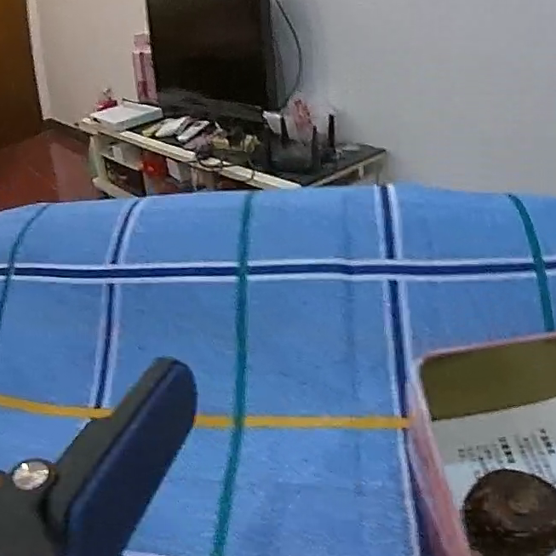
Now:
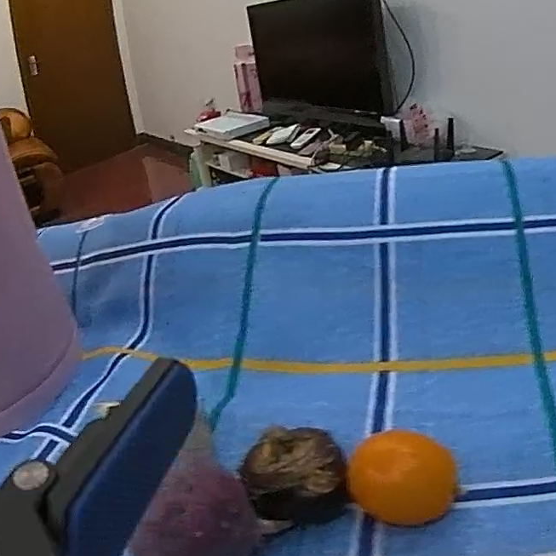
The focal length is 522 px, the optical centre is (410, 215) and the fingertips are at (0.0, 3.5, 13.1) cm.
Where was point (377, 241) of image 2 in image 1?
[105, 281]
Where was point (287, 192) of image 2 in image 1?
[48, 223]
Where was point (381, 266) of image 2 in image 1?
[107, 308]
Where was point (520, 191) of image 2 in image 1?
[252, 232]
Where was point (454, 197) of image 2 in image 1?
[186, 236]
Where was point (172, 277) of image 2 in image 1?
out of view
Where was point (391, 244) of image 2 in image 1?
[117, 286]
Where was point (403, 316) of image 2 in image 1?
[120, 361]
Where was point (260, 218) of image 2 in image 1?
[16, 251]
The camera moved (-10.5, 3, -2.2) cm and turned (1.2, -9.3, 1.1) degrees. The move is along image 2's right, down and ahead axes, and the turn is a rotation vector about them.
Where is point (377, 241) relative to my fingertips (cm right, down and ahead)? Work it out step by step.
In image 1: (105, 281)
Lens distortion: too large to triangulate
Depth ≈ 29.8 cm
Right of the camera = (x - centre x) · depth / focal length = (377 - 410) · 29.8 / 522 = -1.9 cm
Down from the camera = (y - centre y) · depth / focal length = (241 - 215) · 29.8 / 522 = 1.5 cm
From the fingertips = (right, down, depth) - fingertips = (-1.9, 1.5, 29.8) - (0.0, 3.5, 13.1) = (-1.9, -2.0, 16.7) cm
Between the fingers? no
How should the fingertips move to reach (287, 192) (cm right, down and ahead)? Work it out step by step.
In image 1: (48, 223)
Lens distortion: too large to triangulate
Depth ≈ 32.9 cm
Right of the camera ≈ -7.9 cm
Down from the camera ≈ -1.4 cm
From the fingertips = (right, down, depth) - fingertips = (-7.9, -1.4, 32.9) - (0.0, 3.5, 13.1) = (-7.9, -4.9, 19.8) cm
Between the fingers? no
